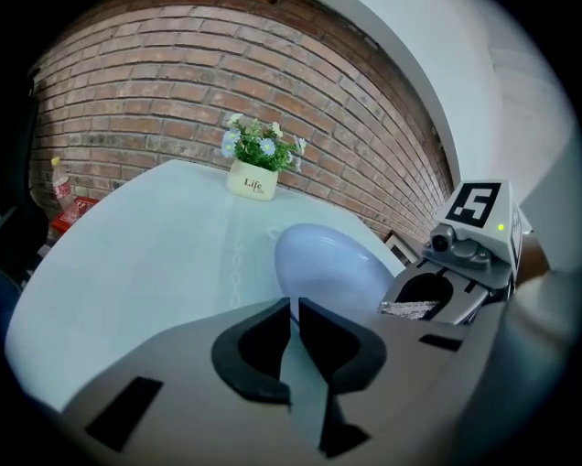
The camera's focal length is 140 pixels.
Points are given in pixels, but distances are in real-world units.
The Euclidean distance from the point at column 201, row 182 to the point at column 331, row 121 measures 46.1 centimeters.
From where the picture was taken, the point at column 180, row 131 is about 29.7 centimeters away.
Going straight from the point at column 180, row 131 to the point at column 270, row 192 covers 35.8 centimeters.
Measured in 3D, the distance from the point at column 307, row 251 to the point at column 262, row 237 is 7.8 centimeters.
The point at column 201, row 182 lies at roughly 28.6 centimeters from the camera.
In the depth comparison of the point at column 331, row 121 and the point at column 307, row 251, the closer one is the point at column 307, row 251.
